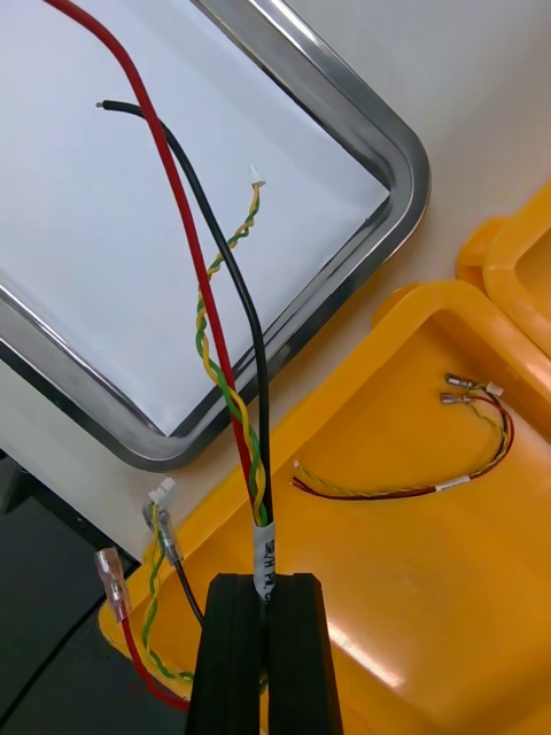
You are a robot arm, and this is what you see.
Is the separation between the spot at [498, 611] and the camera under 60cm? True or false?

True.

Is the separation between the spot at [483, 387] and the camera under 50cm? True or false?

True.

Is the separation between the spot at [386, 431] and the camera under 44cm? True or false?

True.

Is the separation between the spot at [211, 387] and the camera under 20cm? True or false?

False.

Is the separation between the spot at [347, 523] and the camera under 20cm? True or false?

False.

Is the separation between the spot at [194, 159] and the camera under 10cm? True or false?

False.

